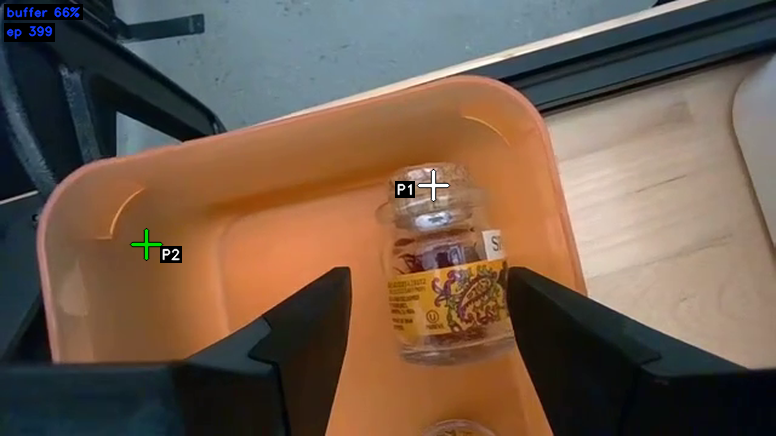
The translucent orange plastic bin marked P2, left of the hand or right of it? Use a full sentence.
The translucent orange plastic bin marked P2 lies to the gripper's left.
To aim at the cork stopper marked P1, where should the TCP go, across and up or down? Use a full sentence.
The sideways and vertical offset from the gripper's axis to the cork stopper marked P1 is 3 millimetres right and 25 millimetres up.
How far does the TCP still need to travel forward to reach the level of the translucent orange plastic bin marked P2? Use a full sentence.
Depth-wise, along the approach, the translucent orange plastic bin marked P2 lies in front of the fingers by 27 millimetres.
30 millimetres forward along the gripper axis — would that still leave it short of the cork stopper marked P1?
No.
